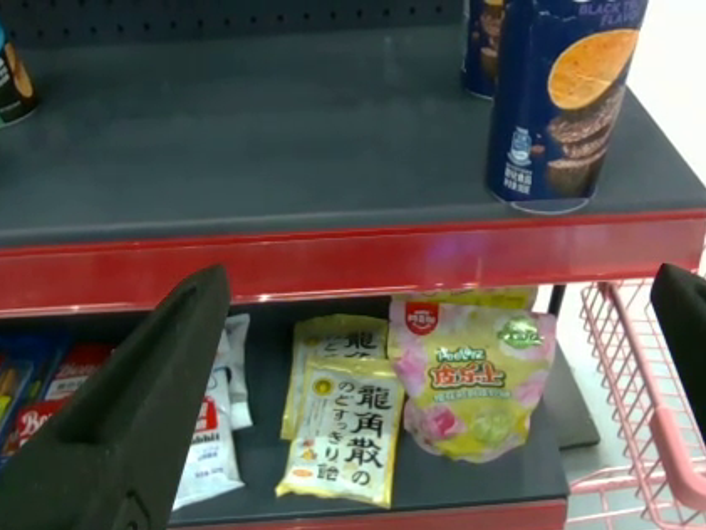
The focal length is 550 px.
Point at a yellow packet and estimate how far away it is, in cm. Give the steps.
Location: (339, 411)
Edges: (333, 497), (351, 359)
Span in the image = √((351 - 333)² + (497 - 359)²) = 139 px
True span ≈ 17.6 cm
Depth = focal length × true span / span in the image = 550 × 17.6 / 139 = 69.6 cm
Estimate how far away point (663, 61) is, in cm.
222.7
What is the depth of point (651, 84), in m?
2.129
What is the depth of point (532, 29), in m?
0.242
